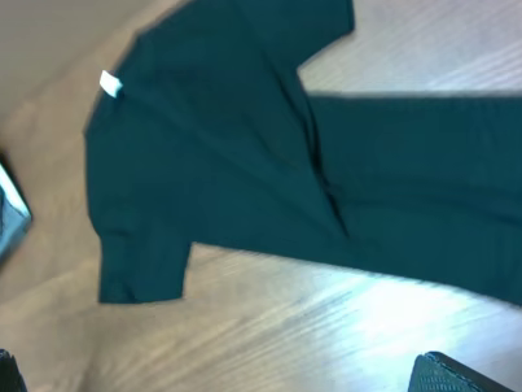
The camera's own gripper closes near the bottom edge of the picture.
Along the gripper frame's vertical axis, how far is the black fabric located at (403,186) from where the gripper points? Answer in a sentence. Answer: It's 80 mm down in the gripper's frame.
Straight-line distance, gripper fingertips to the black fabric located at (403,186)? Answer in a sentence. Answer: It's 404 mm.
